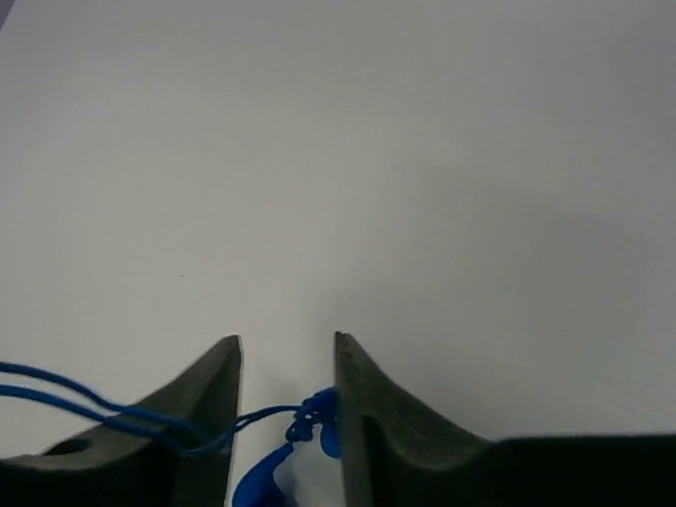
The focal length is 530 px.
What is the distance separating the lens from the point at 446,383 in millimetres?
149

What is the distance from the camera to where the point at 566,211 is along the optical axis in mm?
147

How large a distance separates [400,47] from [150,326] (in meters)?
0.154

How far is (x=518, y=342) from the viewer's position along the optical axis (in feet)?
0.466

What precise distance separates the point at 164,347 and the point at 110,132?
150 mm

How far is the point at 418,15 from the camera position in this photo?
0.198 m

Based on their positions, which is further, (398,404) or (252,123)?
(252,123)

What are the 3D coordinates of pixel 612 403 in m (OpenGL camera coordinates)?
(0.065, -0.035, -0.126)

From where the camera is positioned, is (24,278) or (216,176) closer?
(216,176)

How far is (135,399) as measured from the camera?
0.715ft

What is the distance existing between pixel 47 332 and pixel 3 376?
4.6 centimetres

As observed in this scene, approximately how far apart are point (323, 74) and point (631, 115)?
0.115m

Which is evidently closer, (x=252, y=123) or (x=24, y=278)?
(x=252, y=123)

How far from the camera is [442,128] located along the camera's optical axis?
0.580 feet

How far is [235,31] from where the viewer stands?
261 mm

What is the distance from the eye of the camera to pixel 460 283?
0.512ft

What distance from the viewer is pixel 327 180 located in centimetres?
19.7

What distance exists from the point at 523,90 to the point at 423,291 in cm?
6.8

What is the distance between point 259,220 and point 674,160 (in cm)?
13.7

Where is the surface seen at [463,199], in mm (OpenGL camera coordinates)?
(38, 16, -164)

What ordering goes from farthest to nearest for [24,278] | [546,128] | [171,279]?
[24,278] → [171,279] → [546,128]

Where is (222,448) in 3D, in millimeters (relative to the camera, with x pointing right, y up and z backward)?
(-23, -39, -102)

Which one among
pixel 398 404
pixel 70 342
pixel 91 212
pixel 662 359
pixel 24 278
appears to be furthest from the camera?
pixel 24 278
